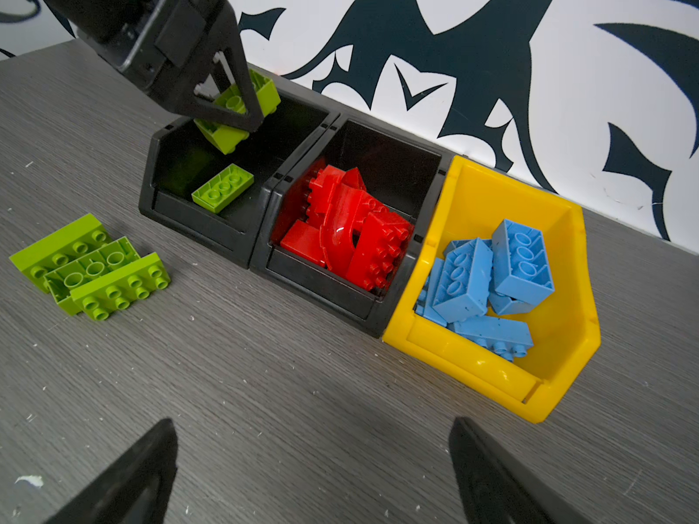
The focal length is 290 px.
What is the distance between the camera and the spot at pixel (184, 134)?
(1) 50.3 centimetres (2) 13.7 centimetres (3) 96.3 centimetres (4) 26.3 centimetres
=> 4
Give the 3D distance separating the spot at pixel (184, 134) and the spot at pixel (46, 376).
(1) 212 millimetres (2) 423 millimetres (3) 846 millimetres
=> 1
